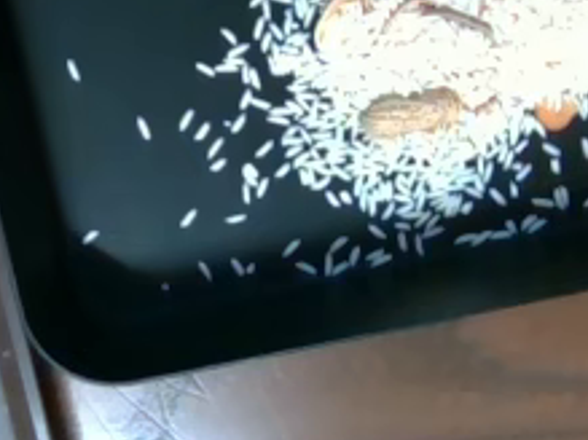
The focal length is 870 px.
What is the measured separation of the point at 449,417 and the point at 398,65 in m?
0.113

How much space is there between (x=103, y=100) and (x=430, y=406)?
0.142 meters

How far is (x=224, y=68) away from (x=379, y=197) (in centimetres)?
6.2

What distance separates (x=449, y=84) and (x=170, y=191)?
90 mm

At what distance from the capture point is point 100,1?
0.258m

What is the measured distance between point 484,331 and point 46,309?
13.7 centimetres

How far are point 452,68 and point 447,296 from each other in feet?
0.223

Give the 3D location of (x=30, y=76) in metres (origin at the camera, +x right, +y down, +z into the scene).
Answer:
(-0.080, -0.044, 0.258)

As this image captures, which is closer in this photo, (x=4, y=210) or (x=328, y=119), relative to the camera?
(x=4, y=210)

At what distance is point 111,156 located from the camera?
0.866 feet

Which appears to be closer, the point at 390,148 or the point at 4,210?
the point at 4,210

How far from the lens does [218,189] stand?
0.269m

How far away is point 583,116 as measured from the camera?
27.6 cm

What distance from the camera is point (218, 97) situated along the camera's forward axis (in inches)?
10.41

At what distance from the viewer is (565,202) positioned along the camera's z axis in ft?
0.919

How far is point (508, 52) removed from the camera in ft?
0.886

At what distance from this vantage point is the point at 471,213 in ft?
0.910

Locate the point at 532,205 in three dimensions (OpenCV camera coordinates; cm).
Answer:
(7.1, -0.5, 27.9)

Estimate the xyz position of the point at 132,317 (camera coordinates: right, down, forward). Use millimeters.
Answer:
(-51, 31, 270)

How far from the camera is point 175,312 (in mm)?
271

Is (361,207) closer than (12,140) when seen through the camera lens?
No
